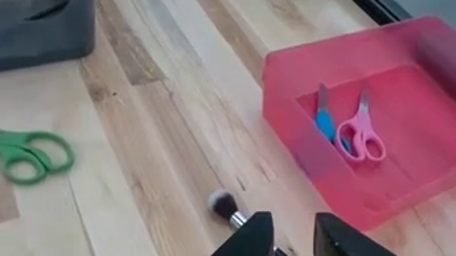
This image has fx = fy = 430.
The lateral move that lines the hand up with the pink scissors at (354, 129) is 10 cm to the right.
The straight-line distance between the gripper tips and the green scissors at (8, 141) is 35 cm.
The thin brush at (222, 205) lies to the gripper's left.
Measured along the approach axis, the fingertips are short of the pink scissors at (354, 129) by 34 cm.
